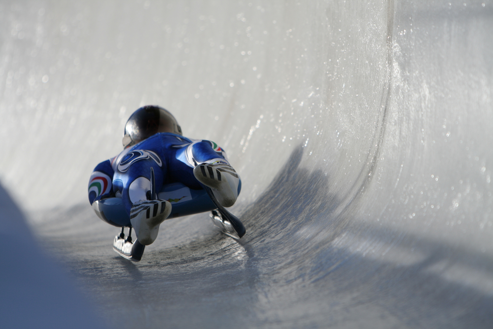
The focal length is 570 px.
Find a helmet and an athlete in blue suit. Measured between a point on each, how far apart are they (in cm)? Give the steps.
Helmet: at (149, 124), depth ~ 261.3 cm
Athlete in blue suit: at (166, 164), depth ~ 239.4 cm
Difference in the image plane ~ 21.7 cm
Depth difference = 261.3 - 239.4 = 21.9 cm
Total distance = sqrt(difference in the image plane**2 + depth difference**2) = sqrt(21.7**2 + 21.9**2) = 30.8 cm
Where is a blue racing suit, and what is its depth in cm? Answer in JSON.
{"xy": [154, 156], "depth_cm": 235.2}
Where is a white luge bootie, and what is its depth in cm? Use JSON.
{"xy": [219, 180], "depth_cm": 205.5}
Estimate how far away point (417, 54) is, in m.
2.184
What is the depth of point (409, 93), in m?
2.194
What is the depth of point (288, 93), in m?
3.291
